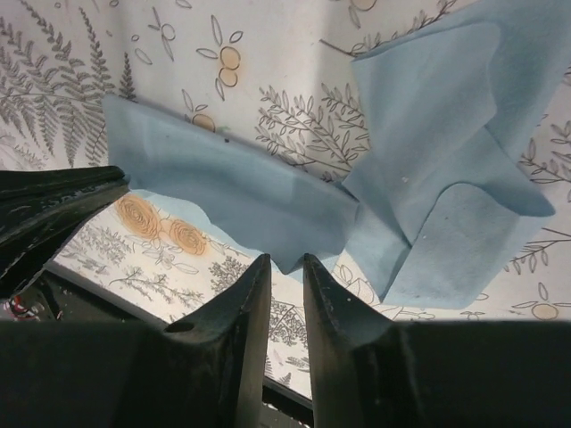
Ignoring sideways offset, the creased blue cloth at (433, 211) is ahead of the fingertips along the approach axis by 6mm.
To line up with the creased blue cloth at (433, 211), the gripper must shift right.
